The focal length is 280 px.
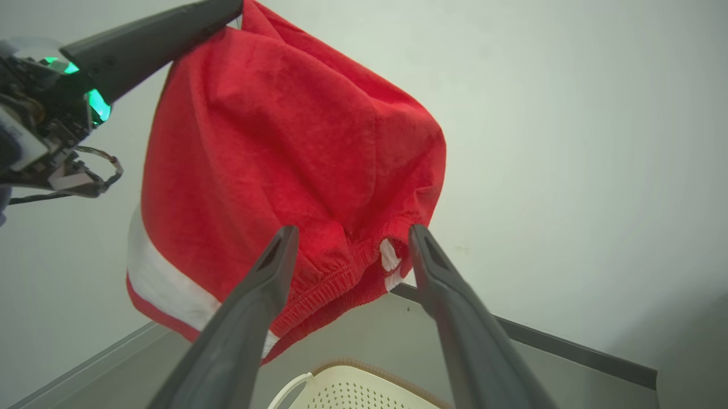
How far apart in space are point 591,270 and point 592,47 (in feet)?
1.185

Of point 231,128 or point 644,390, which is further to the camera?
point 644,390

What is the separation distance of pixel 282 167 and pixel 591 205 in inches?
20.25

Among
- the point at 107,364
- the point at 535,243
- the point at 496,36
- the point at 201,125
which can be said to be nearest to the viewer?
the point at 201,125

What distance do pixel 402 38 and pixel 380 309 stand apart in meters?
0.661

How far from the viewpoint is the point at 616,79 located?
14.36 inches

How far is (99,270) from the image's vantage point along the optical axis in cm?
59.5

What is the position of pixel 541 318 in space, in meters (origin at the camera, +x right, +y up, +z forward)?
(0.382, -0.200, 0.577)

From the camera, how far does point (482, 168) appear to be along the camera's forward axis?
52.9 cm

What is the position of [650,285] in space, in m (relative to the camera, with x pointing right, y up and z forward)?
(0.482, -0.101, 0.436)

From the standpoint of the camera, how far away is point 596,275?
48.1 cm

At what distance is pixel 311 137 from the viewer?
149mm

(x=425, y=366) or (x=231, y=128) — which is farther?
(x=425, y=366)

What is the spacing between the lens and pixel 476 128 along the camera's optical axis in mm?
505

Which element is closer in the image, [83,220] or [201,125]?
[201,125]

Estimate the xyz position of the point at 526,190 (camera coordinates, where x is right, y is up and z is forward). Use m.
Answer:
(0.299, 0.065, 0.498)

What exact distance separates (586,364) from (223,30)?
30.74 inches

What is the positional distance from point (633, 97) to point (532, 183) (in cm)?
17.7

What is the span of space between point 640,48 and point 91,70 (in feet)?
1.824

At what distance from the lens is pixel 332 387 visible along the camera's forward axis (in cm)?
42.9

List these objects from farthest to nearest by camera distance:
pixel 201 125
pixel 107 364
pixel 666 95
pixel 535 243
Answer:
pixel 107 364
pixel 535 243
pixel 666 95
pixel 201 125

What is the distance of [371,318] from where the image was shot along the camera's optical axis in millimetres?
776

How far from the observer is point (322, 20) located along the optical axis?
1.904ft
